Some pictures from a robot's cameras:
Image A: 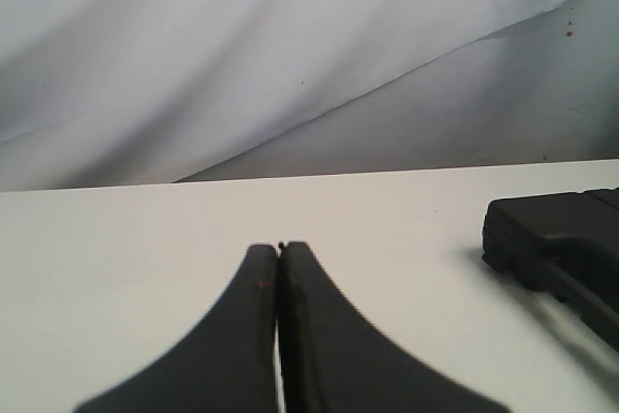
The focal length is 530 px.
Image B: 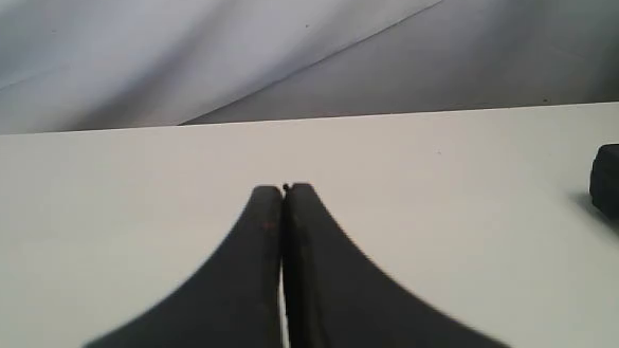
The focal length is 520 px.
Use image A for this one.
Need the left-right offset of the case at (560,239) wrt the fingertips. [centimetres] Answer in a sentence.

The left/right displacement of the case at (560,239) relative to the tool tip is 24.7 centimeters to the right.

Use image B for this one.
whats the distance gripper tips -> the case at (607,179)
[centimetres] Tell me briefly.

Distance from the fingertips to the case at (607,179): 44.8 centimeters.

